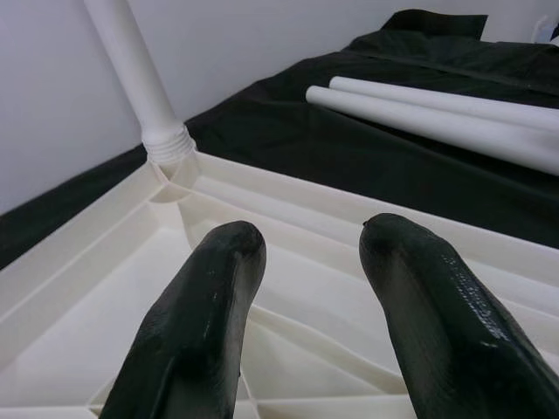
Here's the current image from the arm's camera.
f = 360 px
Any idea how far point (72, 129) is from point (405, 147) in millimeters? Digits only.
372
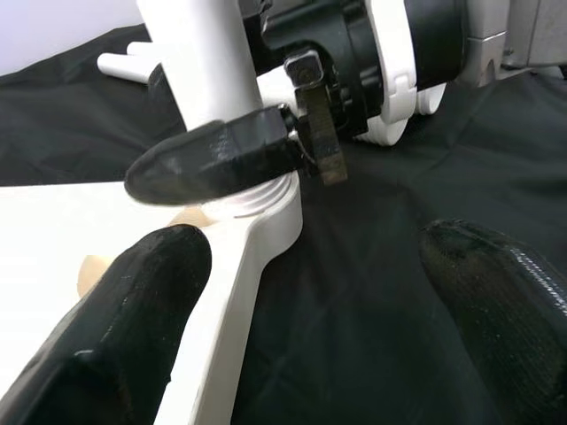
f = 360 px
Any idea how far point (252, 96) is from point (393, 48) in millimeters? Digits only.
57
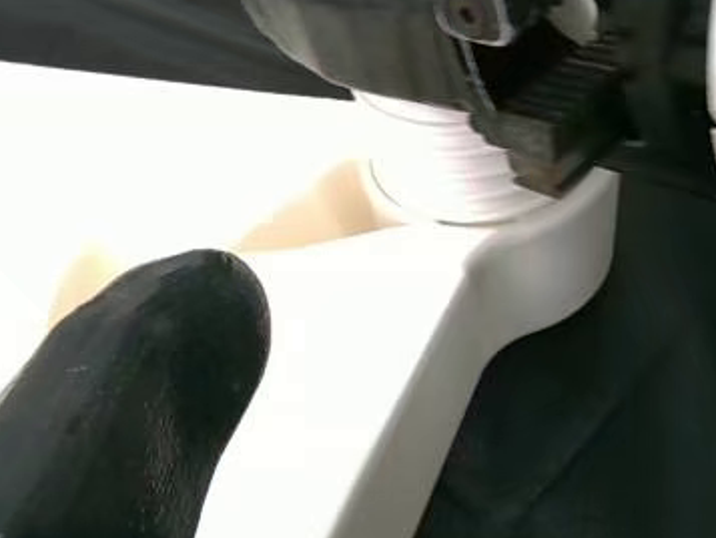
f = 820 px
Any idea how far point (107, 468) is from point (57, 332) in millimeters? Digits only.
17
